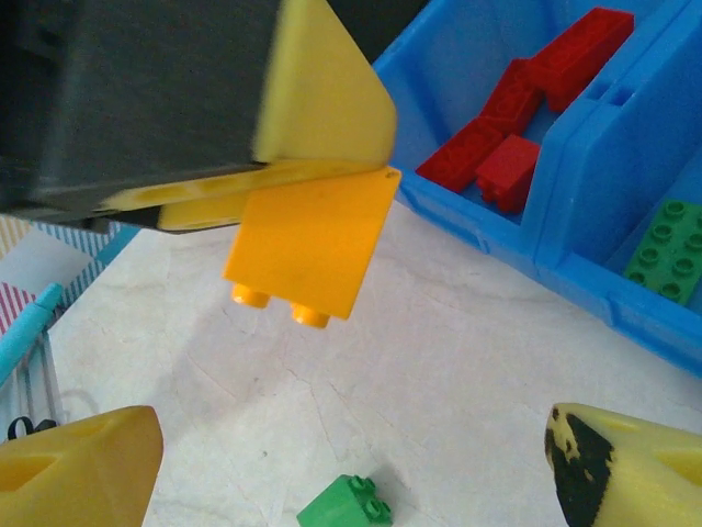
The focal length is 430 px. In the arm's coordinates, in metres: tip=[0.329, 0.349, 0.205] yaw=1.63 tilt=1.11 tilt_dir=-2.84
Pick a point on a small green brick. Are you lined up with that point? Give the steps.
Small green brick: pixel (666, 262)
Where the gripper would land if lowered straight down: (506, 503)
Error right in the picture ≈ 0.112 m
Error up in the picture ≈ 0.107 m
Picture right, in the arm's axes = (cos(yaw), sin(yaw)) = (cos(1.63), sin(1.63)) = (-0.059, 0.998)
Picture up, in the arm's axes = (-sin(yaw), cos(yaw)) = (-0.998, -0.059)
Move = error right × picture right + error up × picture up = 0.112 × (-0.059, 0.998) + 0.107 × (-0.998, -0.059) = (-0.113, 0.105) m
New position = tip + move = (0.329, 0.349) + (-0.113, 0.105) = (0.216, 0.454) m
Distance to move = √((-0.113)² + 0.105²) = 0.154 m
Lined up (within 0.02 m)? 0.154 ≥ 0.02, so no
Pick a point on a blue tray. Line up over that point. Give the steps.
Blue tray: pixel (622, 153)
Where the gripper would land if lowered straight down: (506, 503)
Error right in the picture ≈ 0.098 m
Error up in the picture ≈ 0.136 m
Picture right, in the arm's axes = (cos(yaw), sin(yaw)) = (cos(1.63), sin(1.63)) = (-0.059, 0.998)
Picture up, in the arm's axes = (-sin(yaw), cos(yaw)) = (-0.998, -0.059)
Move = error right × picture right + error up × picture up = 0.098 × (-0.059, 0.998) + 0.136 × (-0.998, -0.059) = (-0.142, 0.090) m
New position = tip + move = (0.329, 0.349) + (-0.142, 0.090) = (0.187, 0.439) m
Distance to move = √((-0.142)² + 0.090²) = 0.168 m
Lined up to begin with (within 0.02 m)? 0.168 ≥ 0.02, so no
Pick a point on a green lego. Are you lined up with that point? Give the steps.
Green lego: pixel (349, 504)
Where the gripper would land if lowered straight down: (506, 503)
Error right in the picture ≈ -0.081 m
Error up in the picture ≈ 0.001 m
Picture right, in the arm's axes = (cos(yaw), sin(yaw)) = (cos(1.63), sin(1.63)) = (-0.059, 0.998)
Picture up, in the arm's axes = (-sin(yaw), cos(yaw)) = (-0.998, -0.059)
Move = error right × picture right + error up × picture up = -0.081 × (-0.059, 0.998) + 0.001 × (-0.998, -0.059) = (0.004, -0.081) m
New position = tip + move = (0.329, 0.349) + (0.004, -0.081) = (0.333, 0.268) m
Distance to move = √(0.004² + (-0.081)²) = 0.081 m
Lined up (within 0.02 m)? 0.081 ≥ 0.02, so no
